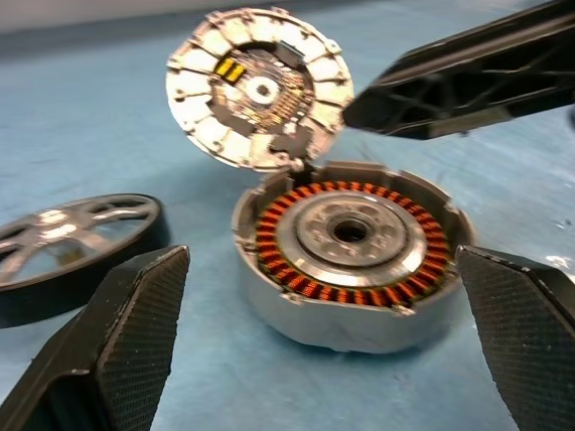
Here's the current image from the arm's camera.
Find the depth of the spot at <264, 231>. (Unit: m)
0.161 m
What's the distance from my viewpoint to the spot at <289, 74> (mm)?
206 mm
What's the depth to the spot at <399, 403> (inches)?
5.1 in
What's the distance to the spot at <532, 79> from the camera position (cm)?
12.4 cm
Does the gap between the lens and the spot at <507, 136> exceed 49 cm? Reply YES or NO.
NO
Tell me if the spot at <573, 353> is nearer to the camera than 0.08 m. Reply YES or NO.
YES
